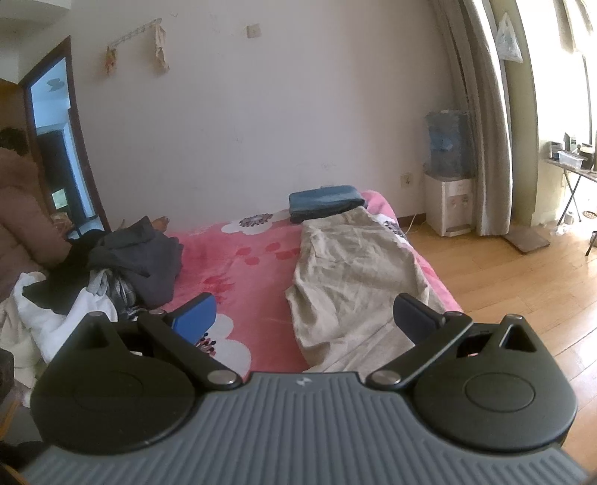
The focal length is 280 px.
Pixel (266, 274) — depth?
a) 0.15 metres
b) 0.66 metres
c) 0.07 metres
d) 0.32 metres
b

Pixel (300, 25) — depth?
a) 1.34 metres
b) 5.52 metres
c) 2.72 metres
a

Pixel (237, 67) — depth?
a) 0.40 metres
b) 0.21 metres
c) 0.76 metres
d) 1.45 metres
d

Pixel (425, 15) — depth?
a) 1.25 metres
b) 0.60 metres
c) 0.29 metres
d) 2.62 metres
a

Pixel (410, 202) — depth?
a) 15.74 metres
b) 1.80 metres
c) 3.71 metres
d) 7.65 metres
b

